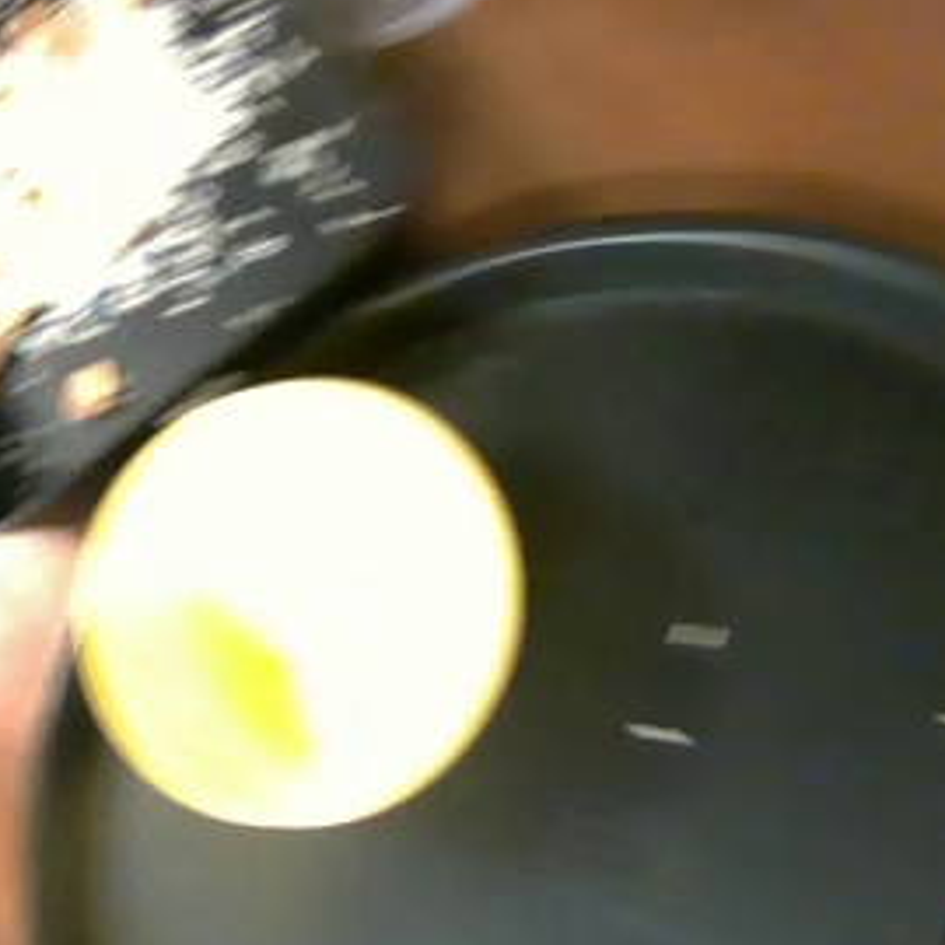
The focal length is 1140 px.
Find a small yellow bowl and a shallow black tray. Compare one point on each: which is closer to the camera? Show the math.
Small yellow bowl: at (295, 607), depth ≈ 35.1 cm
Shallow black tray: at (8, 453), depth ≈ 40.0 cm
Comparison: 35.1 < 40.0
Closer: small yellow bowl
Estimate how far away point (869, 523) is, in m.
0.31
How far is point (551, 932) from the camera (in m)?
0.32
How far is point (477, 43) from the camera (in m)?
0.37
